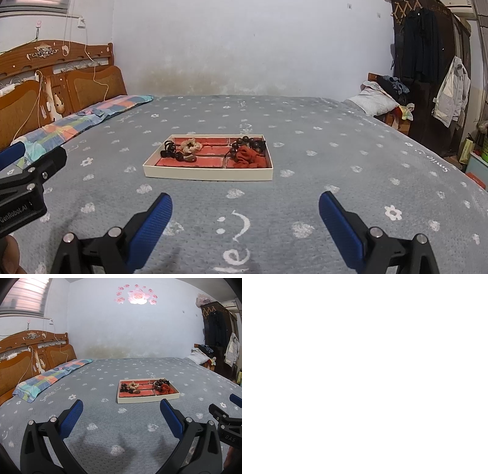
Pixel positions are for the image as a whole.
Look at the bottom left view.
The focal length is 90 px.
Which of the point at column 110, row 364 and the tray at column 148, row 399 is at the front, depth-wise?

The tray at column 148, row 399 is closer.

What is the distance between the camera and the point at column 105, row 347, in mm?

Somewhere near 1673 mm.

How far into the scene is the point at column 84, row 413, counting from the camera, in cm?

Its depth is about 35.9 cm.

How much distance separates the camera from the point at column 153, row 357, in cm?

Close to 162.6 cm.

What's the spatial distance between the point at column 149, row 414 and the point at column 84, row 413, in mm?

Straight line: 277 mm.

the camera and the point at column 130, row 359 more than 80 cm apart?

Yes

